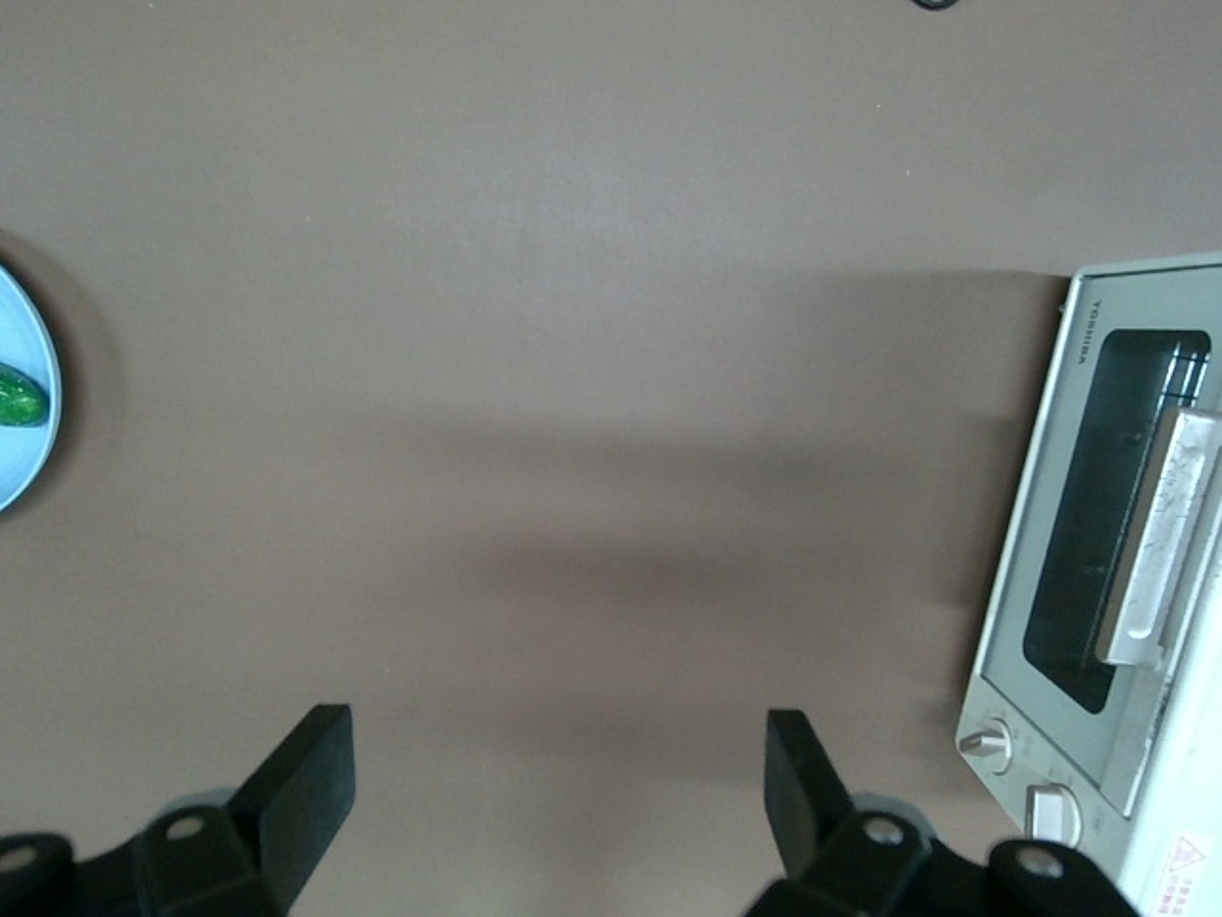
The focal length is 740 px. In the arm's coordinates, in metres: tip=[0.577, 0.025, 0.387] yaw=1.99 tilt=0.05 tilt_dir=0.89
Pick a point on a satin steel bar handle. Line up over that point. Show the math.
Satin steel bar handle: pixel (1171, 537)
Going straight down, the gripper lands at: (596, 440)
Offset right in the image ≈ 0.289 m
Offset up in the image ≈ -0.028 m
Image right, in the arm's axes = (cos(yaw), sin(yaw)) = (cos(1.99), sin(1.99)) = (-0.407, 0.913)
Image up, in the arm's axes = (-sin(yaw), cos(yaw)) = (-0.913, -0.407)
Move = offset right · image right + offset up · image up = 0.289 · (-0.407, 0.913) + (-0.028) · (-0.913, -0.407) = (-0.092, 0.275) m
New position = tip + move = (0.577, 0.025) + (-0.092, 0.275) = (0.485, 0.300) m
Distance to move = √((-0.092)² + 0.275²) = 0.290 m
Lined up before the move (within 0.02 m)? 0.290 ≥ 0.02, so no
